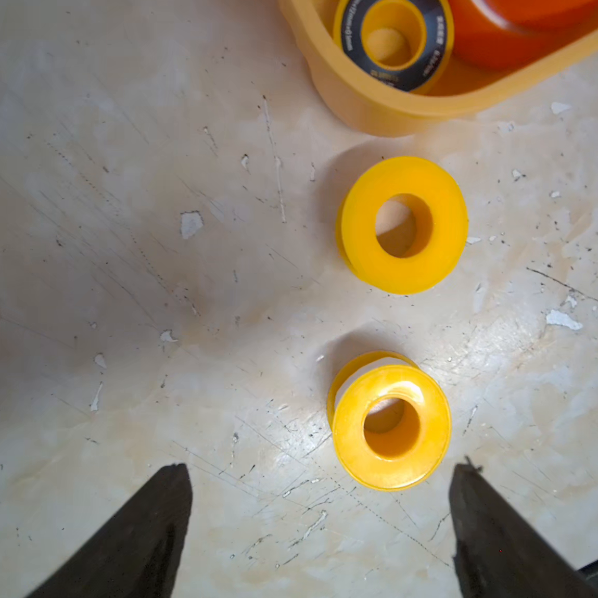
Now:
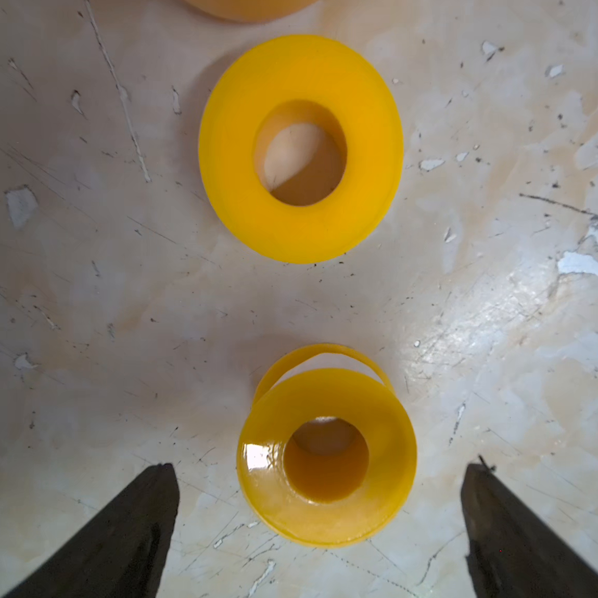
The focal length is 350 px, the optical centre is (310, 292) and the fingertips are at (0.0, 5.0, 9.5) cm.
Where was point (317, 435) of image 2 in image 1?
[383, 412]
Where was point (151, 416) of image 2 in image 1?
[254, 388]
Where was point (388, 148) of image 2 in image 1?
[458, 231]
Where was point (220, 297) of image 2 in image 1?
[320, 308]
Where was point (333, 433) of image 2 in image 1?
[393, 413]
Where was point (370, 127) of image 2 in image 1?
[448, 217]
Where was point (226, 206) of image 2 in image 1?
[353, 249]
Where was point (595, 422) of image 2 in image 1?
[561, 429]
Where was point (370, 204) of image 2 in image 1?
[443, 264]
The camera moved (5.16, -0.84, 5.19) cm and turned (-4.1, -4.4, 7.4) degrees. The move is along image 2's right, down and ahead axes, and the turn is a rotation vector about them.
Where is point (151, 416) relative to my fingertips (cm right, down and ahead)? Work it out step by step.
Match in image 1: (254, 388)
Lens distortion: small
With the camera's turn undone = (254, 388) rotated by (4.1, 4.4, -7.4) degrees = (293, 365)
Parallax in x = 293 - 151 = 142 px
Pixels from centre = 293 - 310 = -17 px
Depth = (focal length · move right - pixels from centre · move ahead) / parallax = (350 · 5.16 - (-17) · 5.19) / 142 = (1806 - (-88.23)) / 142 = 1894.23 / 142 = 13.3 cm
Right of the camera ≈ -6.1 cm
Down from the camera ≈ 4.5 cm
Offset = (right, down, depth) - fingertips = (-6.1, 4.5, 13.3) - (0.0, 5.0, 9.5) = (-6.1, -0.5, 3.8) cm
Between the fingers? no
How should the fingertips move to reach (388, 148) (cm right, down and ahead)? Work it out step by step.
Match in image 1: (458, 231)
Lens distortion: small
With the camera's turn undone = (458, 231) rotated by (4.1, 4.4, -7.4) degrees = (482, 181)
Parallax in x = 482 - 388 = 94 px
Pixels from centre = 482 - 310 = 172 px
Depth = (focal length · move right - pixels from centre · move ahead) / parallax = (350 · 5.16 - 172 · 5.19) / 94 = (1806 - 892.68) / 94 = 913.32 / 94 = 9.7 cm
Right of the camera ≈ 2.2 cm
Down from the camera ≈ -3.7 cm
Offset = (right, down, depth) - fingertips = (2.2, -3.7, 9.7) - (0.0, 5.0, 9.5) = (2.2, -8.7, 0.2) cm
Between the fingers? no
